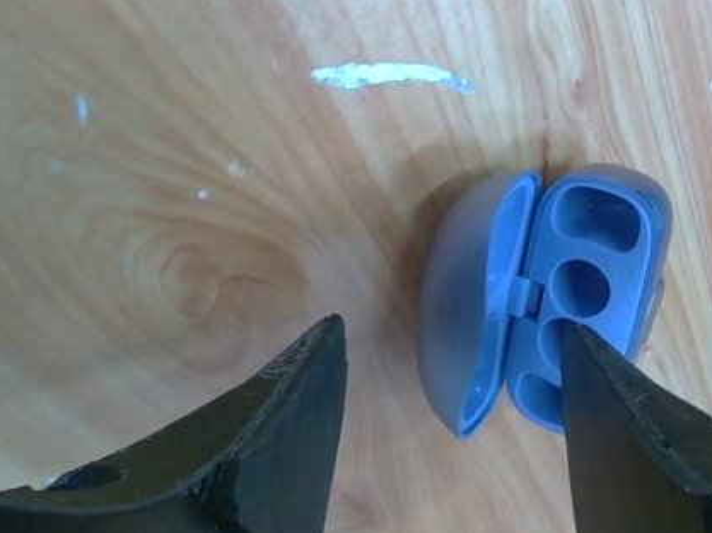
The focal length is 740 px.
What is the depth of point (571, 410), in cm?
13.1
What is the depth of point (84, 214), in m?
0.128
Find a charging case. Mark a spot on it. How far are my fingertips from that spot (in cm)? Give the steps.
Where the fingertips would meet: at (453, 336), depth ≈ 14.9 cm
Charging case: at (545, 260), depth ≈ 16.0 cm
Forward = object depth − fingertip depth = 16.0 − 14.9 = 1.1 cm
Right of the fingertips ≈ 2.0 cm
Down from the fingertips ≈ -1.5 cm
Distance = √(forward² + right² + down²) = √(1.1² + 2.0² + (-1.5)²) = 2.7 cm
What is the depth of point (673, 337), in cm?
22.3
